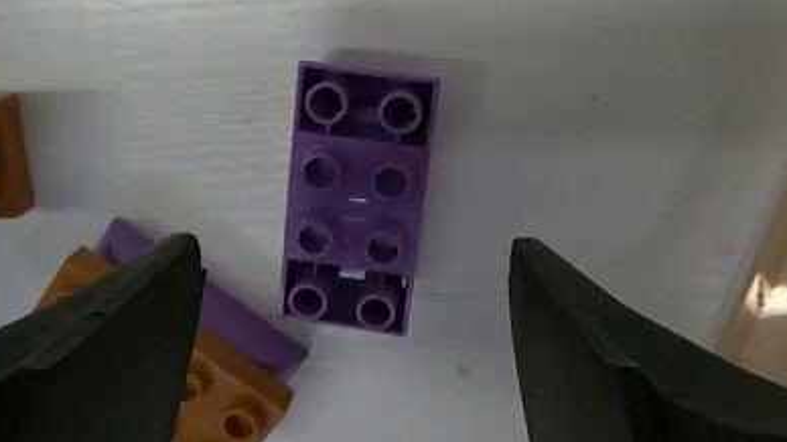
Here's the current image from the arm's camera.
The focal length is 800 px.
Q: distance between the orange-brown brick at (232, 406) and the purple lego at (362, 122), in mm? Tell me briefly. Roughly 74 millimeters in a straight line.
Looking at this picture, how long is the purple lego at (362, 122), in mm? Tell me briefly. It's about 61 millimeters long.
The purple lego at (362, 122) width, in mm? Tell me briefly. It measures about 30 millimeters.
